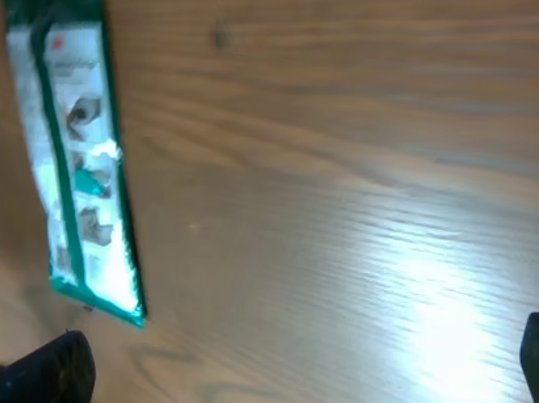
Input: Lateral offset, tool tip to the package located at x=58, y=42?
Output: Left: 187 millimeters.
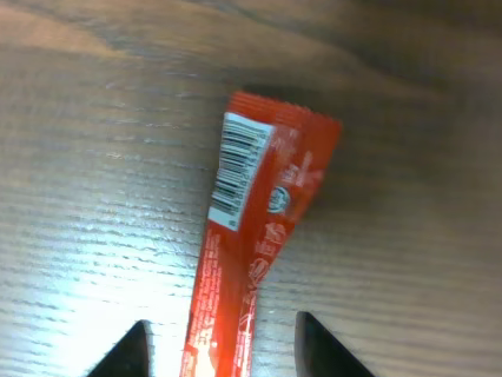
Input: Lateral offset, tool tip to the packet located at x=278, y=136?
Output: Right: 17 millimeters.
